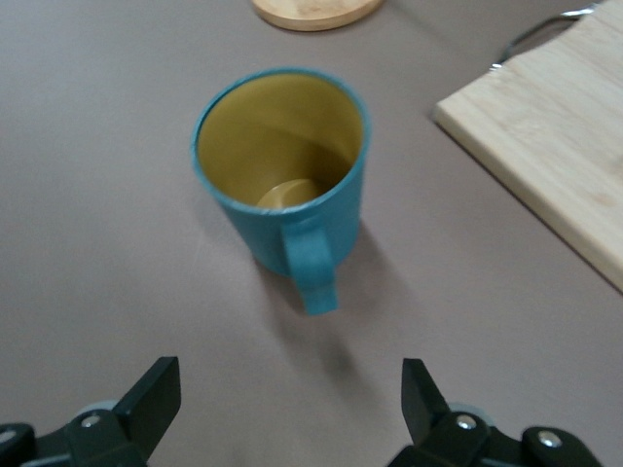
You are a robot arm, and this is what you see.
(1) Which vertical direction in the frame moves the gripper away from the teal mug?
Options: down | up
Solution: down
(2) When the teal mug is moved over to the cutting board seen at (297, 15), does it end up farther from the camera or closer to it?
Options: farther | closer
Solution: farther
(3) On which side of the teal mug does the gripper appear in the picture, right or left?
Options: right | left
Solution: right
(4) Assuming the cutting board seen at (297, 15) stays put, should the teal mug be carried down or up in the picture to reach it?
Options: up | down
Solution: up
